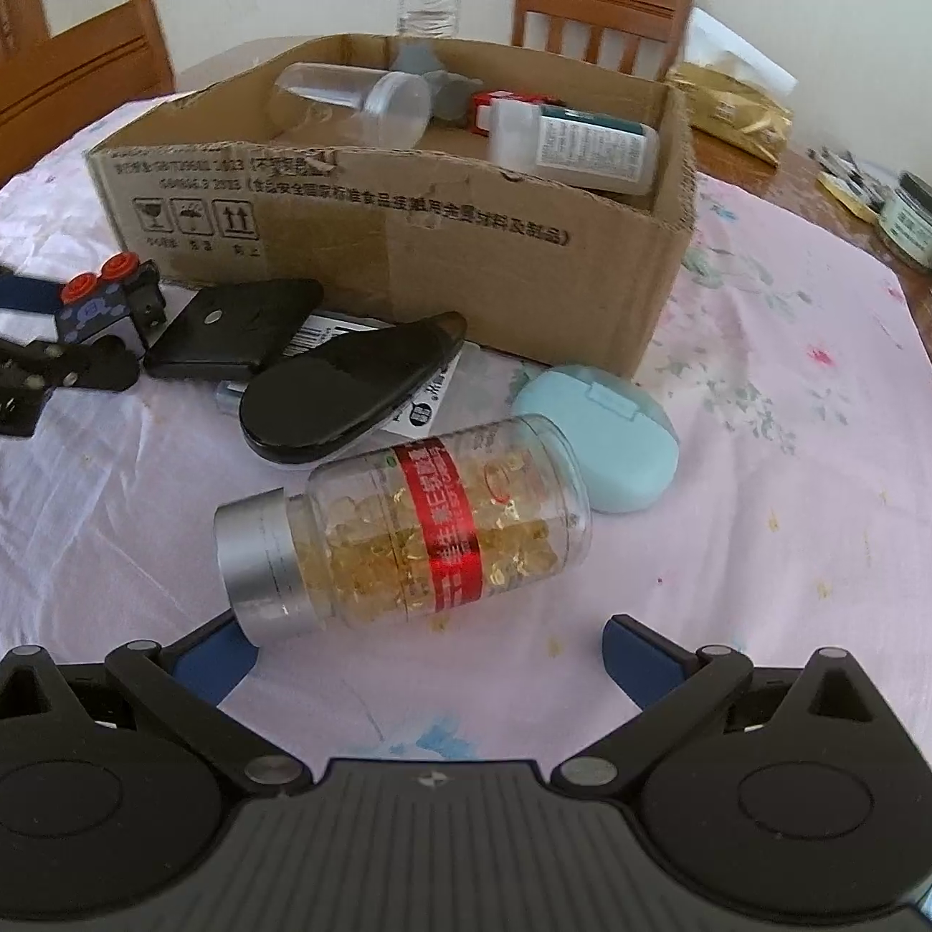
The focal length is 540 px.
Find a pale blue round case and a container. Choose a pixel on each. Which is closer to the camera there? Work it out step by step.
Pale blue round case: at (619, 431), depth ≈ 16.3 cm
Container: at (420, 529), depth ≈ 12.0 cm
Comparison: 12.0 < 16.3
Answer: container
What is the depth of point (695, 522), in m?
0.17
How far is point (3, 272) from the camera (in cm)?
16.8
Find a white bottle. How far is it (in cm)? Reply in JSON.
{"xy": [555, 143], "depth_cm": 21.3}
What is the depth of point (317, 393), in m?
0.16
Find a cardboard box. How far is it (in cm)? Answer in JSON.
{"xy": [555, 273], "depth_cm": 15.9}
